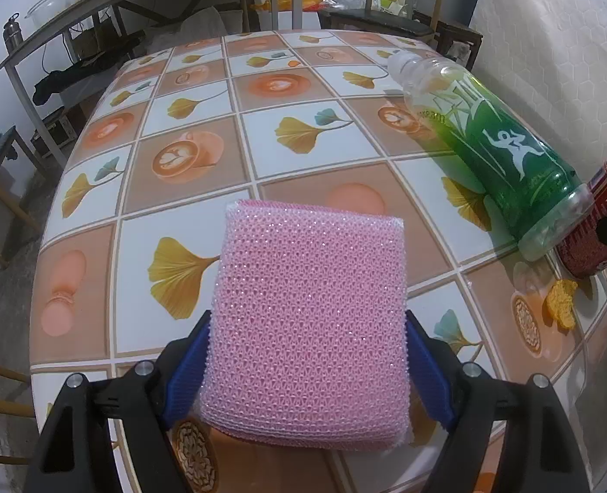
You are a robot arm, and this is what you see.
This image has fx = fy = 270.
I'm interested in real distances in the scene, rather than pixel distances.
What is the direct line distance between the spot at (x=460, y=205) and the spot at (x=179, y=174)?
The distance is about 0.201 metres.
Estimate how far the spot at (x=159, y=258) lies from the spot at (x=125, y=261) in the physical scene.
Close to 0.025 metres.
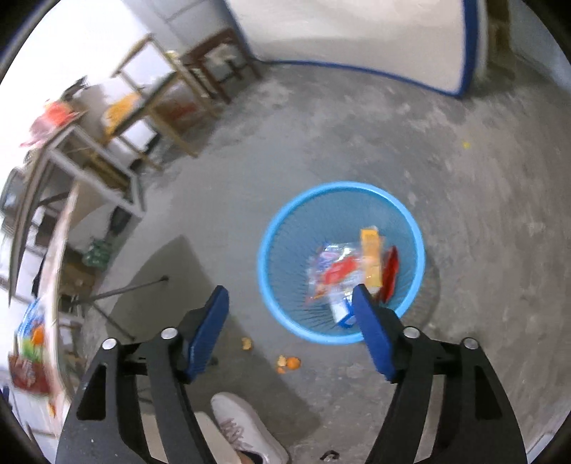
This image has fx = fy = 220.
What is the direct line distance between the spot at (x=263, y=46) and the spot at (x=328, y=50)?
The distance is about 0.542 metres.
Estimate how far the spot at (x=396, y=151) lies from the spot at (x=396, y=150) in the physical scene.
Close to 0.005 metres.
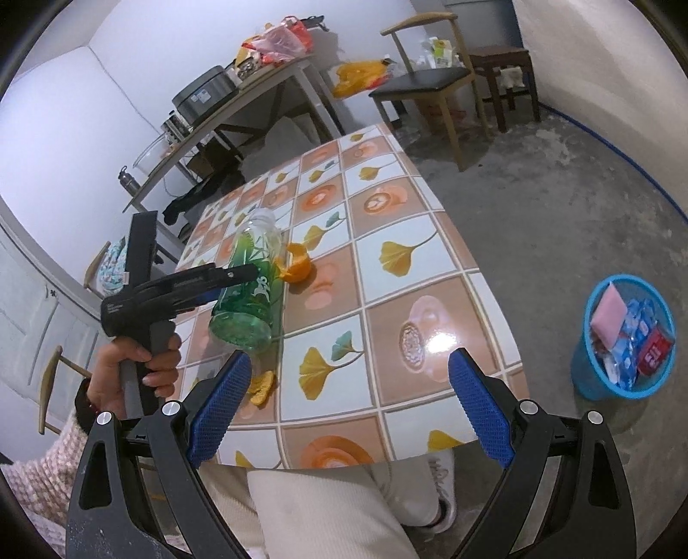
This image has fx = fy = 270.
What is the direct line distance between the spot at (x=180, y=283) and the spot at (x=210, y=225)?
The distance is about 0.512 metres.
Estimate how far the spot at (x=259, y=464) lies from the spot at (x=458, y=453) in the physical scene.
Close to 0.467 metres.
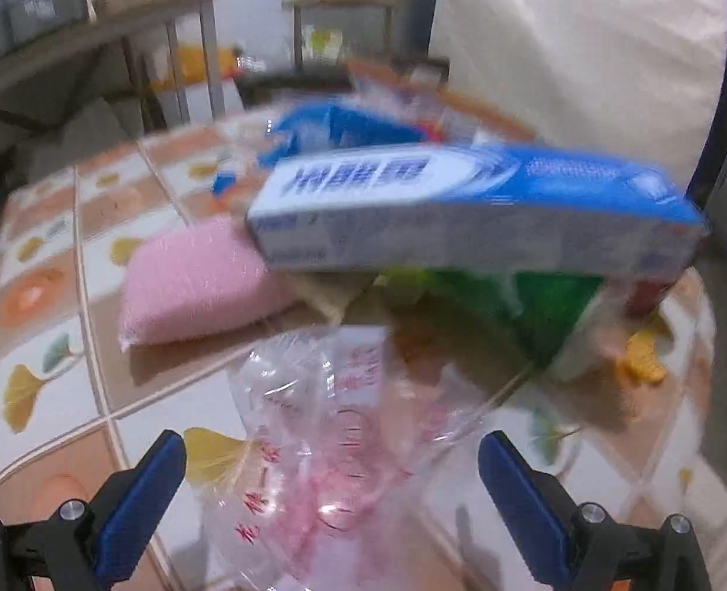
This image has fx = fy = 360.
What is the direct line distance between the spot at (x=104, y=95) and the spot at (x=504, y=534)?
The distance is about 1.822 metres.
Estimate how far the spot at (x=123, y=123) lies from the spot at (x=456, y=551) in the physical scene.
Close to 1.502 metres.
